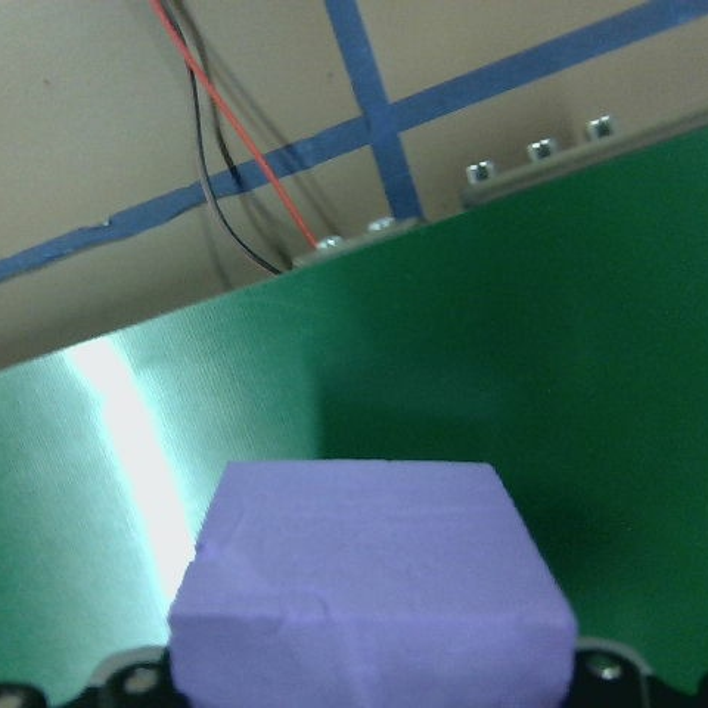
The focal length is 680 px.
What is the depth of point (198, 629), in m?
0.108
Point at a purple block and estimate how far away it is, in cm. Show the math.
Location: (350, 583)
Endpoints: (183, 584), (555, 584)
Span in the image = 555 - 183 = 372 px
Real span ≈ 6.3 cm
Distance = focal length * real span / span in the image = 680 * 6.3 / 372 = 11.5 cm
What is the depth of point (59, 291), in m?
0.270
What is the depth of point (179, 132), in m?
0.250
